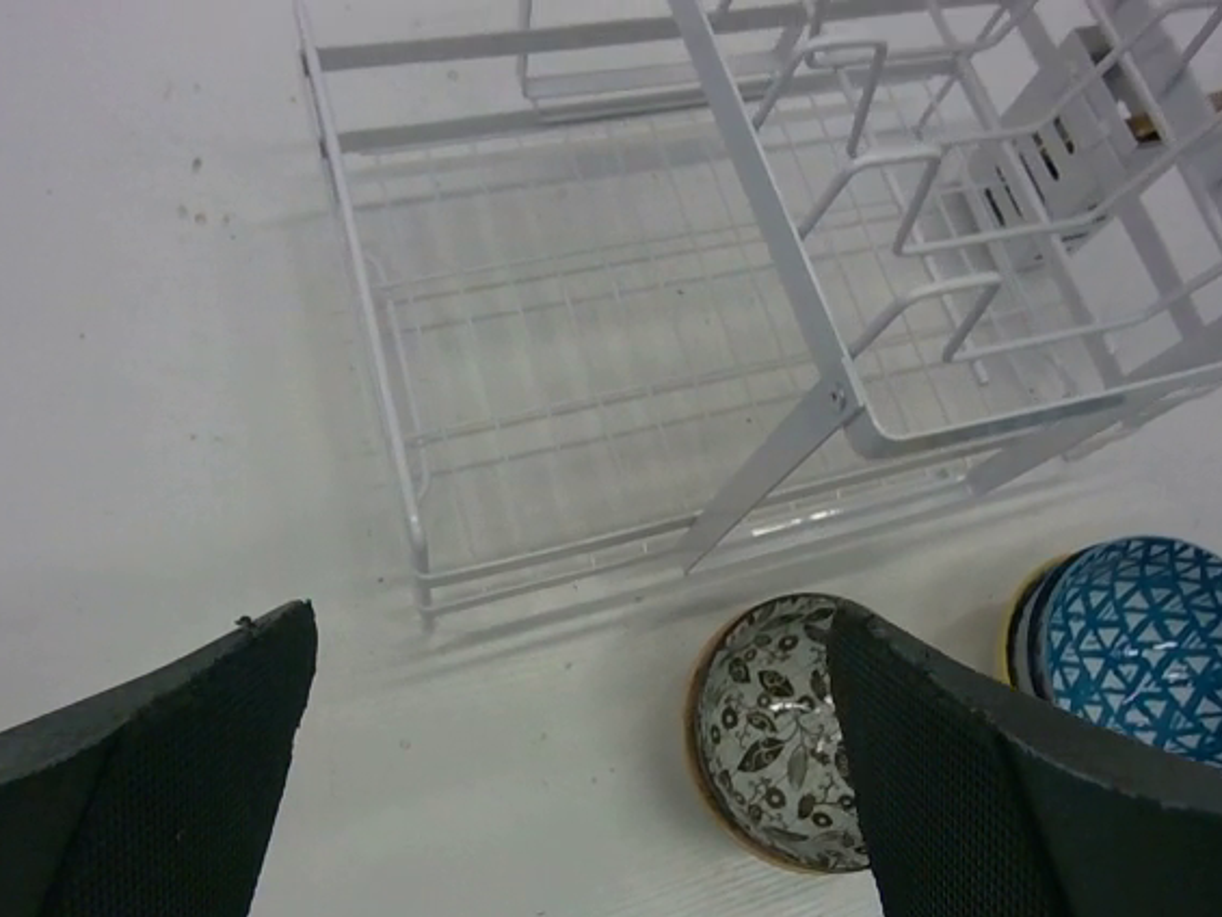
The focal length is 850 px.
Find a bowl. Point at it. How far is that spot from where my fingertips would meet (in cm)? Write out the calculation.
Where the fingertips would meet: at (561, 665), depth ~ 14.8 cm
Bowl: at (764, 747), depth ~ 39.9 cm
Ahead = object depth - fingertip depth = 39.9 - 14.8 = 25.1 cm
Right of the fingertips ~ 8.2 cm
Down from the fingertips ~ 8.0 cm
Straight-line distance = sqrt(ahead**2 + right**2 + down**2) = sqrt(25.1**2 + 8.2**2 + 8.0**2) = 27.6 cm
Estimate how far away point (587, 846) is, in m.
0.40
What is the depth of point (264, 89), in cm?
49.9
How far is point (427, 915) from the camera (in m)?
0.38
